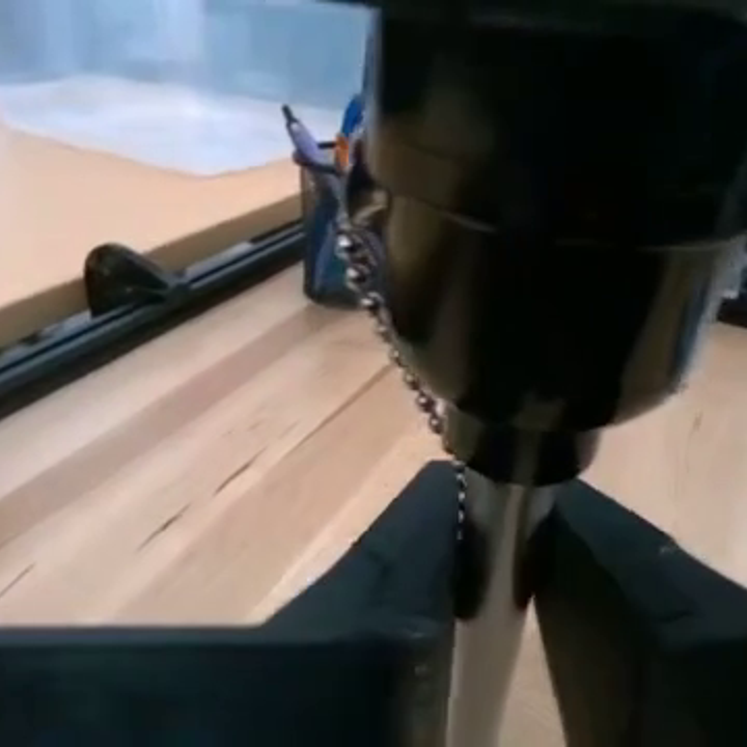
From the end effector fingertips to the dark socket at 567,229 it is 61mm.
